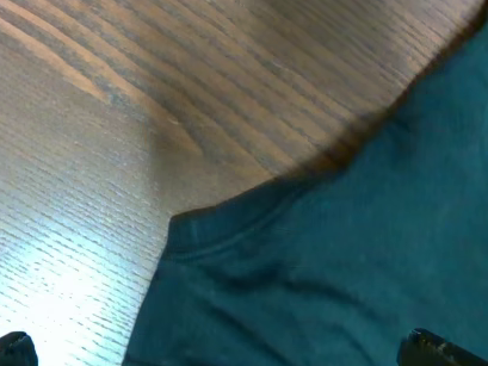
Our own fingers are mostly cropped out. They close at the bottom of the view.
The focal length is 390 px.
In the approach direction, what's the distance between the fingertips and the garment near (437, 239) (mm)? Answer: 151
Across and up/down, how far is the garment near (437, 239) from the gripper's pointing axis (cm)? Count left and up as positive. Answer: (-14.5, -5.5)
